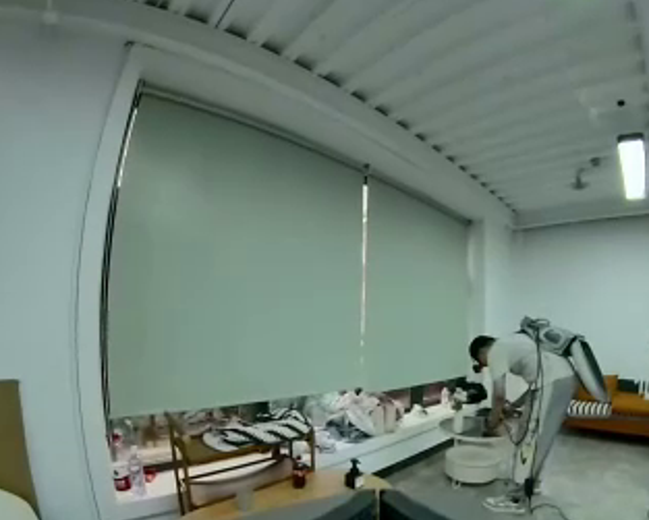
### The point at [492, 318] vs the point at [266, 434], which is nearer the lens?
The point at [266, 434].

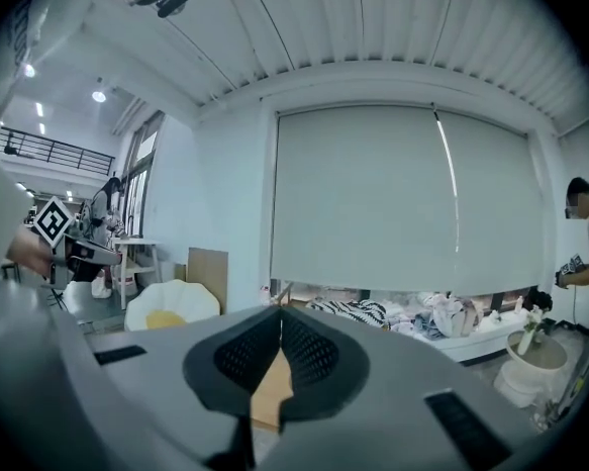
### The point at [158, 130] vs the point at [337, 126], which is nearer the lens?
The point at [337, 126].

